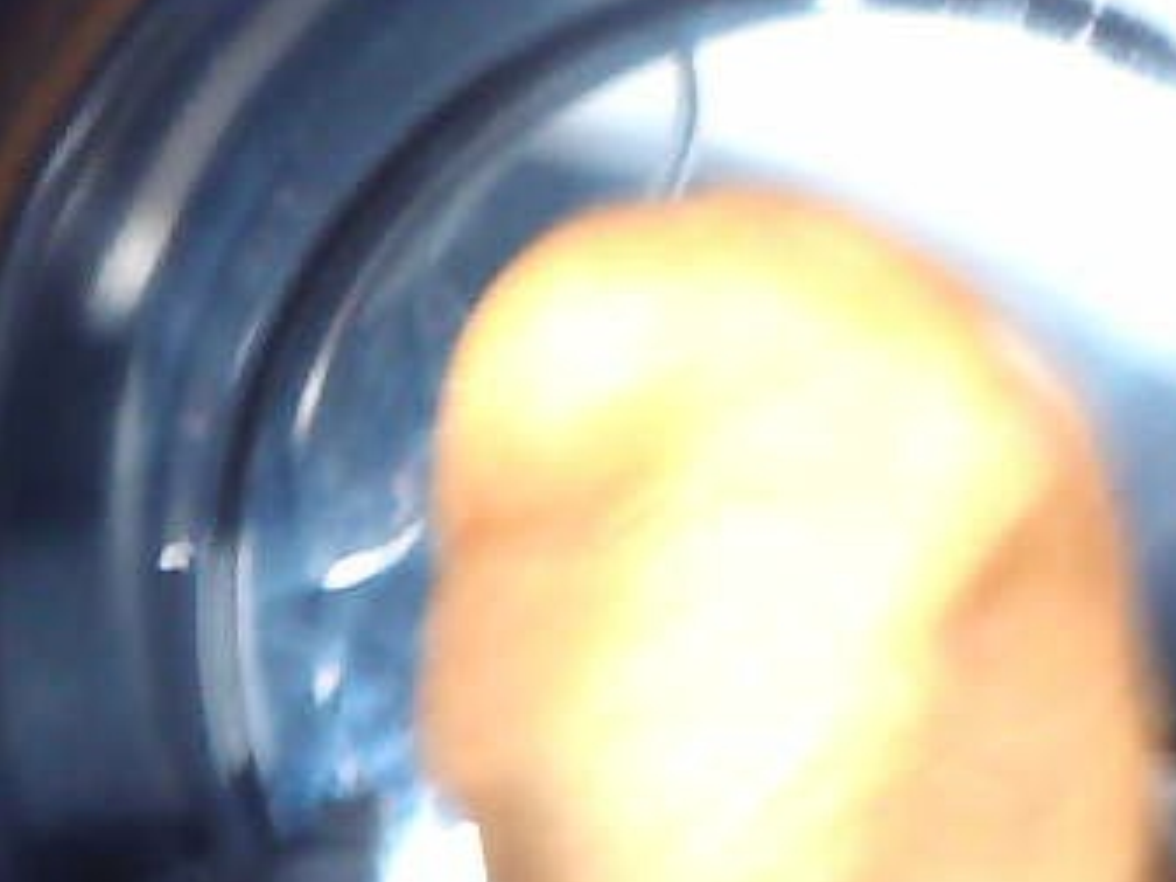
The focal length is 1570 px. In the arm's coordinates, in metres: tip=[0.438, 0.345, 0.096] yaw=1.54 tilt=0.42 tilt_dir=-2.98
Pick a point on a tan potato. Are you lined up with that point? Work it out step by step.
Tan potato: at (789, 712)
Spot straight below the gripper: (803, 817)
Gap right in the picture ≈ 0.002 m
Gap up in the picture ≈ 0.012 m
Picture right, in the arm's axes = (cos(yaw), sin(yaw)) = (cos(1.54), sin(1.54)) = (0.031, 1.000)
Picture up, in the arm's axes = (-sin(yaw), cos(yaw)) = (-1.000, 0.031)
Move = gap right * picture right + gap up * picture up = 0.002 * (0.031, 1.000) + 0.012 * (-1.000, 0.031) = (-0.012, 0.002) m
Goal = tip + move = (0.438, 0.345) + (-0.012, 0.002) = (0.426, 0.347) m
Distance to move = sqrt((-0.012)^2 + 0.002^2) = 0.012 m
Lined up (within 0.02 m)? 0.012 < 0.02, so yes
